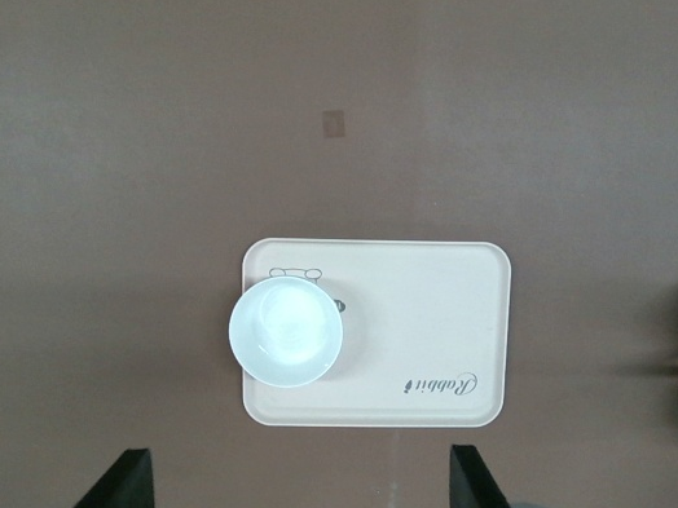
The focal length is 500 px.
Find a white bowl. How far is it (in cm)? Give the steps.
Location: (286, 325)
Edge pixels: (229, 332), (342, 332)
Size in the image = 342 − 229 = 113 px
Physical size ≈ 11.9 cm
Depth = focal length × physical size ÷ size in the image = 500 × 11.9 ÷ 113 = 52.7 cm
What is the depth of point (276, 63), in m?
0.551
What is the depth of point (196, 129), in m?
0.557
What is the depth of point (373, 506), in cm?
60.9
